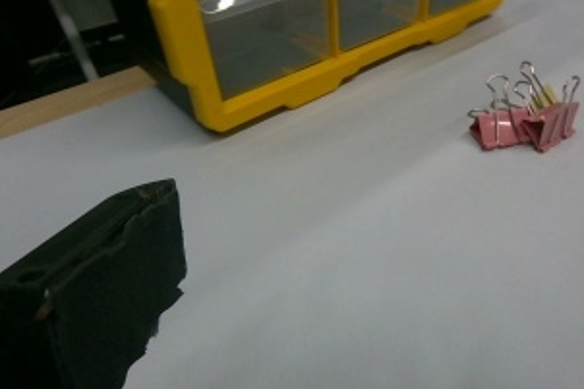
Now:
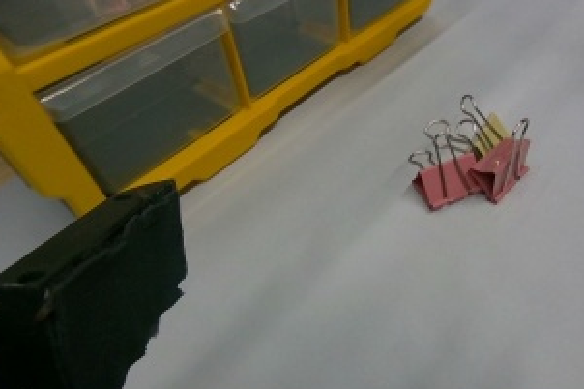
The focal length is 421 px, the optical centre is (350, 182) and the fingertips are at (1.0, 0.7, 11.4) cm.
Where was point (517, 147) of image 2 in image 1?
[566, 106]
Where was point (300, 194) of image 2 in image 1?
[371, 127]
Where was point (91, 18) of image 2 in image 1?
out of view
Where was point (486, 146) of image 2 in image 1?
[538, 106]
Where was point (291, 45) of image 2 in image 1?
[373, 20]
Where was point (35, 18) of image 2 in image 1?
out of view
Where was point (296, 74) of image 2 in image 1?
[379, 38]
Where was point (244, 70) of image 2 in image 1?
[339, 22]
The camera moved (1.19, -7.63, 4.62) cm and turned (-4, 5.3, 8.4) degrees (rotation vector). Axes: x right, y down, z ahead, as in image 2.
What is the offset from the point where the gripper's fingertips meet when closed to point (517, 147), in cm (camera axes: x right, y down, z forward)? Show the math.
Same point in image 1: (566, 106)
Lens distortion: small
Without the rotation = (566, 106) rotated by (4, -5.3, -8.4) degrees = (507, 52)
Shift in y = 52 - 147 = -95 px
Pixels from centre = 52 - 182 = -130 px
Depth = (focal length * move down - pixels from centre * move ahead) / shift = (421 * (-7.63) - (-130) * 4.62) / (-95) = (-3212.23 - (-600.6)) / (-95) = -2611.63 / (-95) = 27.5 cm
Right of the camera = (x - centre x) * depth / focal length = (517 - 350) * 27.5 / 421 = 10.9 cm
Down from the camera = (y - centre y) * depth / focal length = (147 - 182) * 27.5 / 421 = -2.3 cm
Offset = (right, down, depth) - fingertips = (10.9, -2.3, 27.5) - (1.0, 0.7, 11.4) = (9.9, -3.0, 16.1) cm
Would closing now pinch that exact spot? no
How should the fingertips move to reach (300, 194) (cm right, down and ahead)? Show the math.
Same point in image 1: (371, 127)
Lens distortion: small
Without the rotation = (371, 127) rotated by (4, -5.3, -8.4) degrees = (322, 97)
Shift in y = 97 - 194 = -97 px
Pixels from centre = 97 - 182 = -85 px
Depth = (focal length * move down - pixels from centre * move ahead) / shift = (421 * (-7.63) - (-85) * 4.62) / (-97) = (-3212.23 - (-392.7)) / (-97) = -2819.53 / (-97) = 29.1 cm
Right of the camera = (x - centre x) * depth / focal length = (300 - 350) * 29.1 / 421 = -3.5 cm
Down from the camera = (y - centre y) * depth / focal length = (194 - 182) * 29.1 / 421 = 0.8 cm
Offset = (right, down, depth) - fingertips = (-3.5, 0.8, 29.1) - (1.0, 0.7, 11.4) = (-4.5, 0.1, 17.7) cm
Would closing now pinch that exact spot? no
